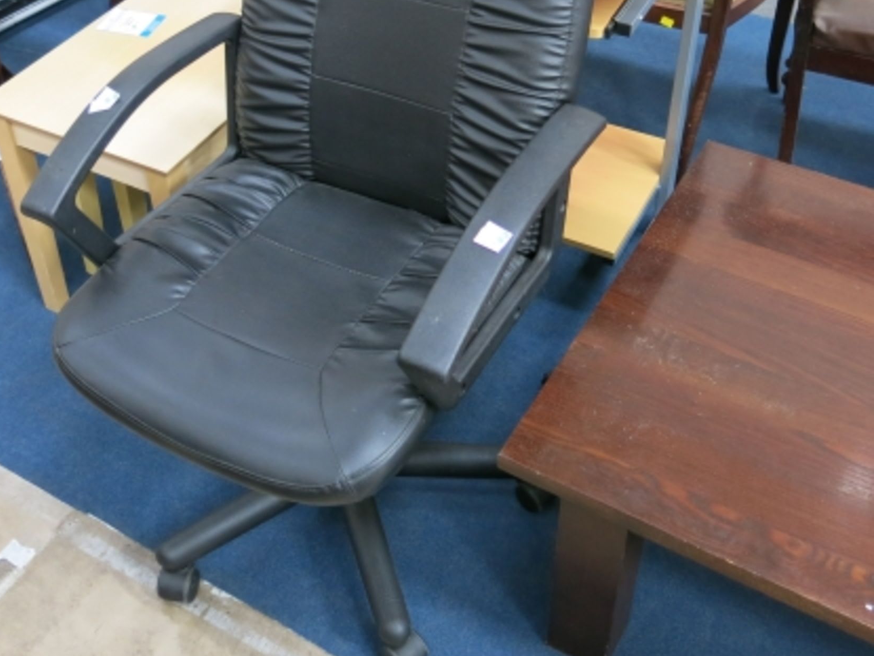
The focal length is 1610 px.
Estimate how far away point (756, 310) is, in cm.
206.9
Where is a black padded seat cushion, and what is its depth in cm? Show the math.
Pixel: (264, 329)
Opposite edges: (61, 317), (401, 339)
Span in pixels = √((401 - 61)² + (339 - 317)²) = 341 px
Physical span ≈ 43.3 cm
Depth = focal length · physical span / span in pixels = 1610 · 43.3 / 341 = 204.4 cm
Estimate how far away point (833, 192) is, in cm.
222.5
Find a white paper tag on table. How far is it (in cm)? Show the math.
Pixel: (130, 22)
Opposite edges: (99, 22), (163, 21)
Span in pixels = √((163 - 99)² + (22 - 21)²) = 64 px
Physical span ≈ 10.3 cm
Depth = focal length · physical span / span in pixels = 1610 · 10.3 / 64 = 259.1 cm
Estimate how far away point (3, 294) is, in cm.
264.1
